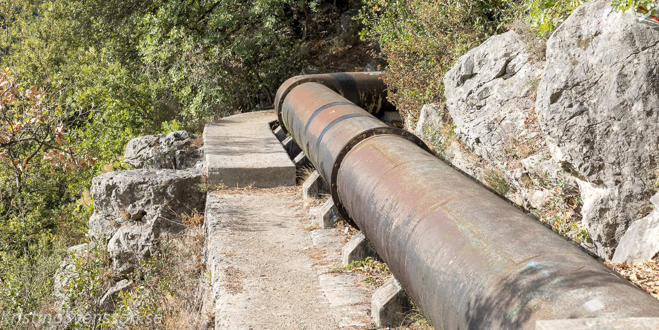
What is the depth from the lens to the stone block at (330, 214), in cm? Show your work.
Edge pixels: (330, 196), (330, 228)
Physical span parallel to the image plane ≈ 34.9 cm
Apparent span = 228 − 196 = 32 px
Focal length ≈ 480 px
Distance = focal length × physical span ÷ apparent span = 480 × 34.9 ÷ 32 = 523.5 cm
